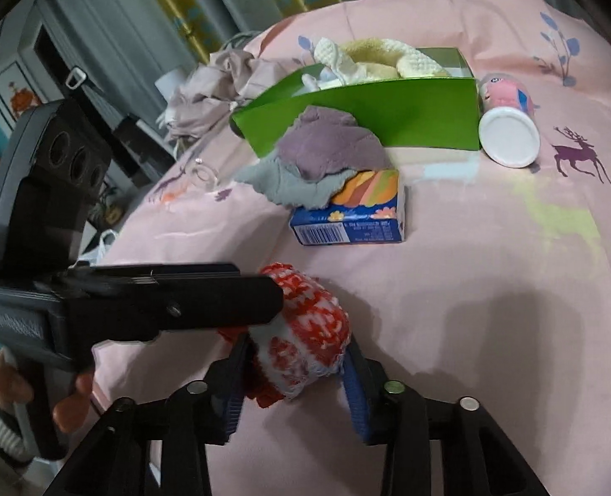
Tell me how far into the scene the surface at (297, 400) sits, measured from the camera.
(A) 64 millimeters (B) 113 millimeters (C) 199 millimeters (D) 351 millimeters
(B)
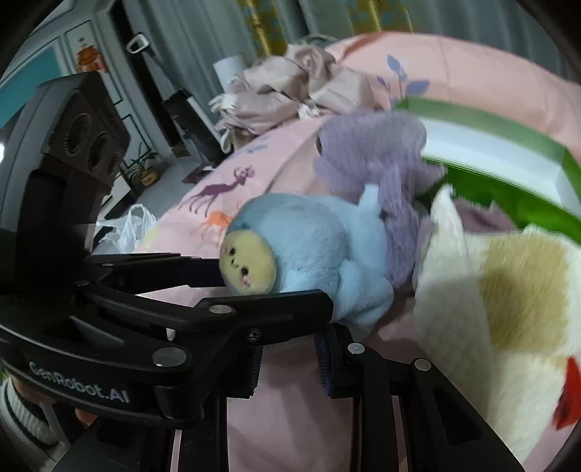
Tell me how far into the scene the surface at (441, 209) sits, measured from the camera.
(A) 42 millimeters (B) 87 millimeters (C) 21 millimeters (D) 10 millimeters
(B)
